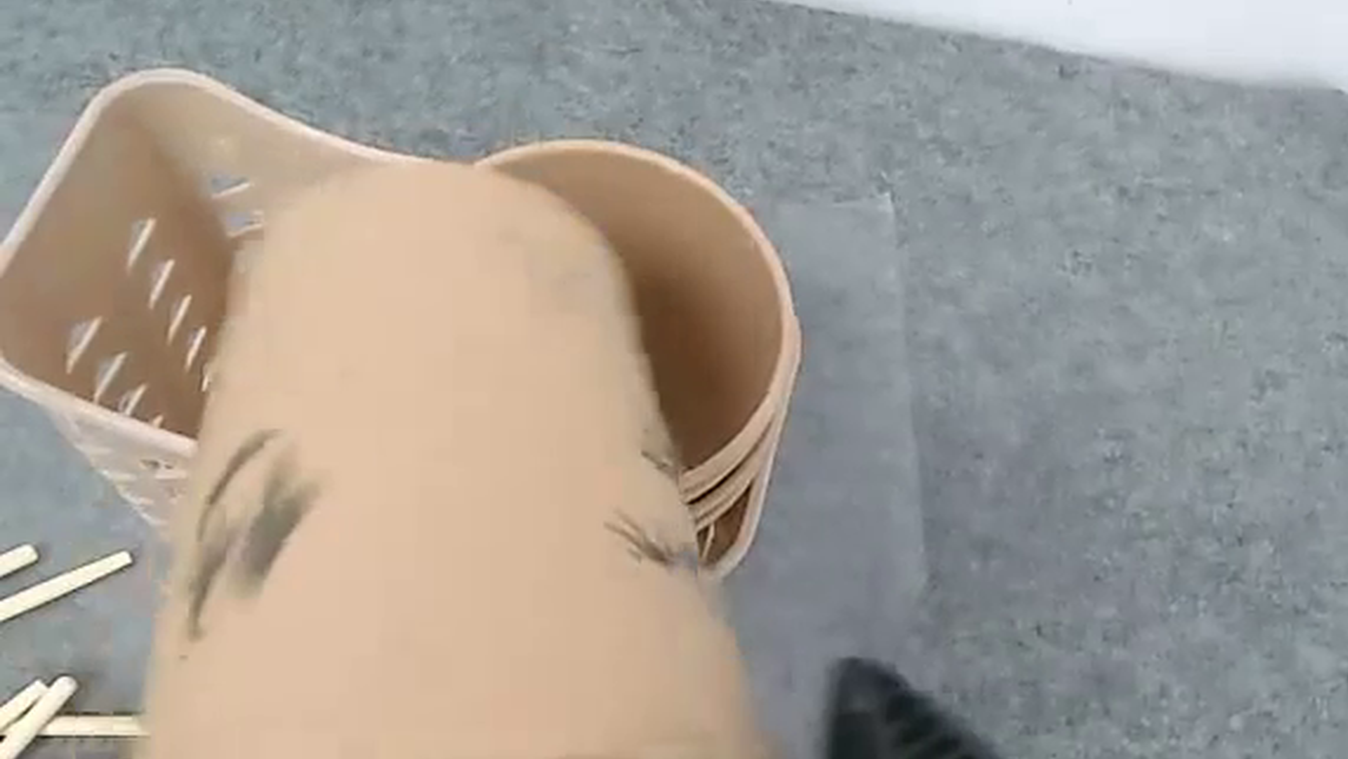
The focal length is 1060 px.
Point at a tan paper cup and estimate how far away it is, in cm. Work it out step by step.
Pixel: (698, 258)
Opposite edges: (590, 142), (767, 432)
Size in the image = sqrt((767 - 590)^2 + (432 - 142)^2) = 340 px
Actual size ≈ 6.4 cm
Depth = focal length * actual size / size in the image = 1060 * 6.4 / 340 = 20.0 cm
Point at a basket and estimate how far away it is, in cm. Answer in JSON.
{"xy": [123, 255], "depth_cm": 22.7}
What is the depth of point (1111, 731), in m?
0.403
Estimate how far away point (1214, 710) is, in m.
0.417
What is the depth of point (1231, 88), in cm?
52.9
